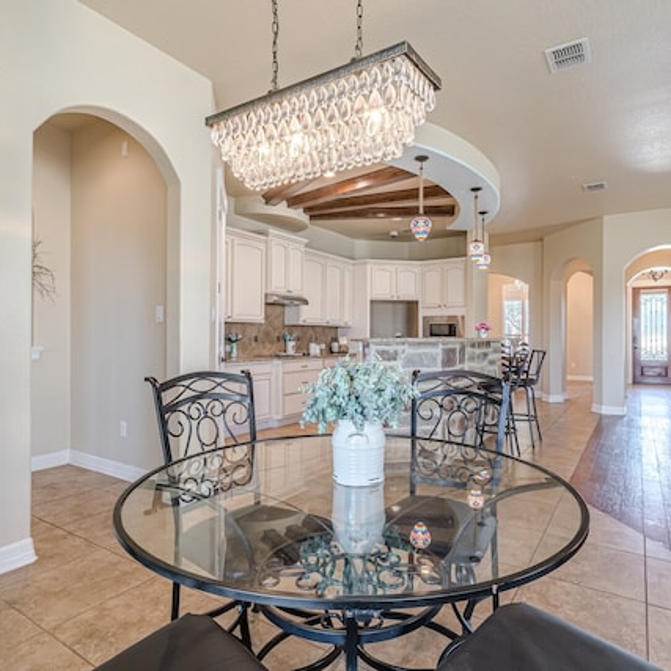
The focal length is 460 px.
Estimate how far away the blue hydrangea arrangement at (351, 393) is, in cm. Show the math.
Edge pixels: (305, 391), (414, 391)
Actual span ~ 34.9 cm
Span in the image = 414 - 305 = 109 px
Distance = focal length * actual span / span in the image = 460 * 34.9 / 109 = 147.3 cm
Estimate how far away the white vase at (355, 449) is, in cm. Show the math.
Edge pixels: (351, 421), (352, 487)
Actual span ~ 21.9 cm
Span in the image = sqrt((352 - 351)**2 + (487 - 421)**2) = 66 px
Distance = focal length * actual span / span in the image = 460 * 21.9 / 66 = 152.6 cm
